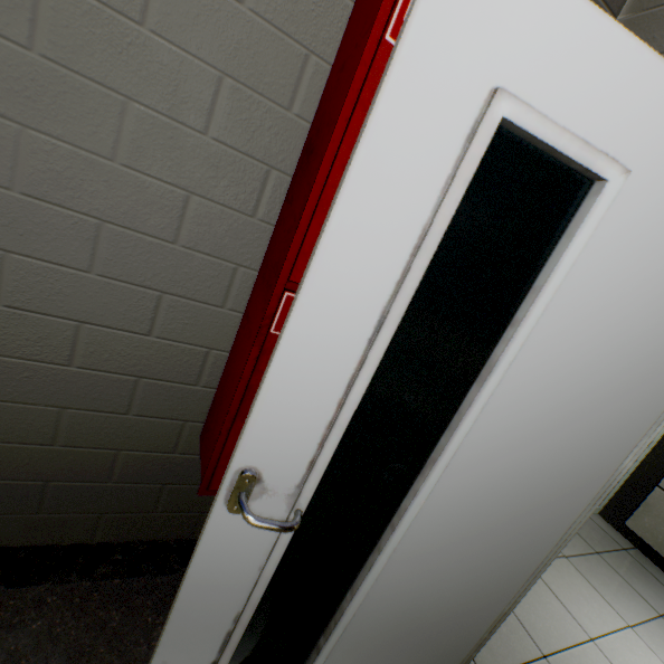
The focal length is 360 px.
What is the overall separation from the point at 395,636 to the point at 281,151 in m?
1.57

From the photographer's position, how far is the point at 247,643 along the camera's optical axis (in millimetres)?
1077

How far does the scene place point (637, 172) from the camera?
674mm

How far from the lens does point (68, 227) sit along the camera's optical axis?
1.05 meters

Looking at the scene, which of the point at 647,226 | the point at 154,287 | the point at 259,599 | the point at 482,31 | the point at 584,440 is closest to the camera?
the point at 482,31

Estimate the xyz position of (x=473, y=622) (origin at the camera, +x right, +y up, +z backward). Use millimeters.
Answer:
(454, -931, -1120)

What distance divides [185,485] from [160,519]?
21 cm

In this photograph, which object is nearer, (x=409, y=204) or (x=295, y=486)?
(x=409, y=204)

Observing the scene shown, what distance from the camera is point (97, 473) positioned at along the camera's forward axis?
1.41m

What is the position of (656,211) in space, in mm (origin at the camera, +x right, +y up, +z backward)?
(654, 242, -706)

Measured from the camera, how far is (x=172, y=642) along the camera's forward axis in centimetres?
100

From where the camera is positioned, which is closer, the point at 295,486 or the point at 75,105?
the point at 295,486

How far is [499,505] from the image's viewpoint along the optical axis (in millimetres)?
949

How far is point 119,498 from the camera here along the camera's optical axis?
1486 mm

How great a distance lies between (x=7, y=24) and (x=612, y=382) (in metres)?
1.64

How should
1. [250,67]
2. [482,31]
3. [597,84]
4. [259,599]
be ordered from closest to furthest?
[482,31], [597,84], [259,599], [250,67]

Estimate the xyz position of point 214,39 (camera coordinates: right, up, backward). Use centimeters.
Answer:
(-31, 78, -98)

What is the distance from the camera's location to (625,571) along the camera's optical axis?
2.88m

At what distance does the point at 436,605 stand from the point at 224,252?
1303mm

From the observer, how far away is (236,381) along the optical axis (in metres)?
1.20

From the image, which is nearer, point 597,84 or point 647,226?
point 597,84

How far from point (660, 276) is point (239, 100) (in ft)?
3.80

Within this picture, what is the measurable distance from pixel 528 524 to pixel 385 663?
0.68 metres
